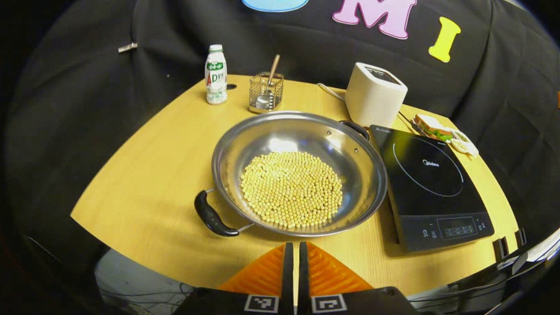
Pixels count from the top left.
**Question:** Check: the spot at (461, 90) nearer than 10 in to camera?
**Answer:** No

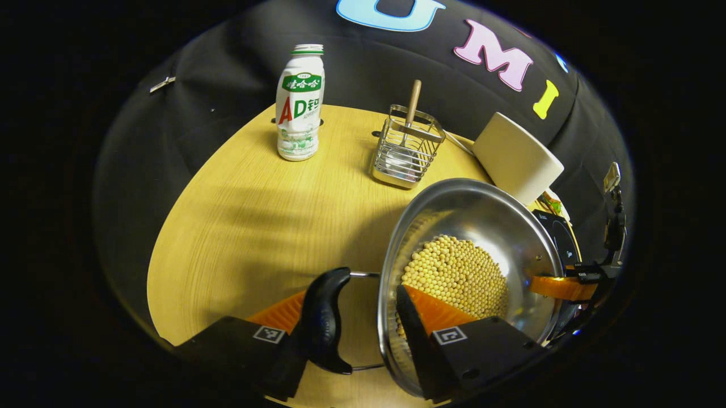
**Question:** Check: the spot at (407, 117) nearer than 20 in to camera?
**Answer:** Yes

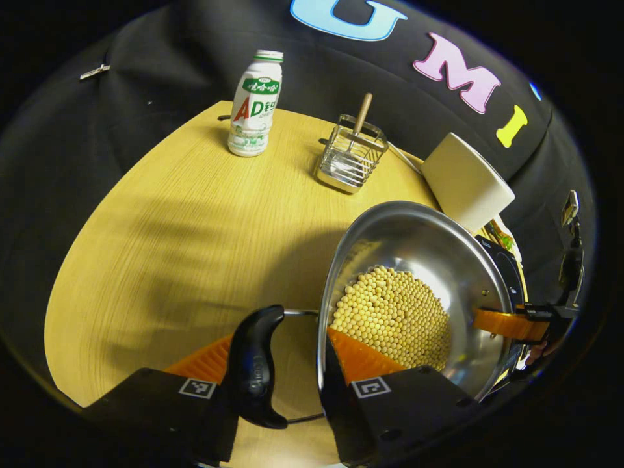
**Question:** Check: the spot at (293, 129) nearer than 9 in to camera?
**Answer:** No

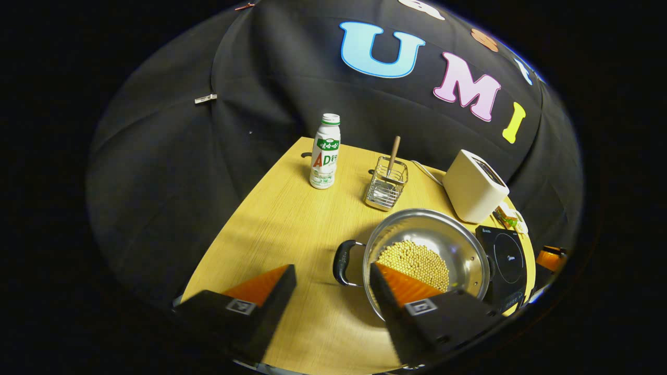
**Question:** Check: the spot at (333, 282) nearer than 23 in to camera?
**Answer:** Yes

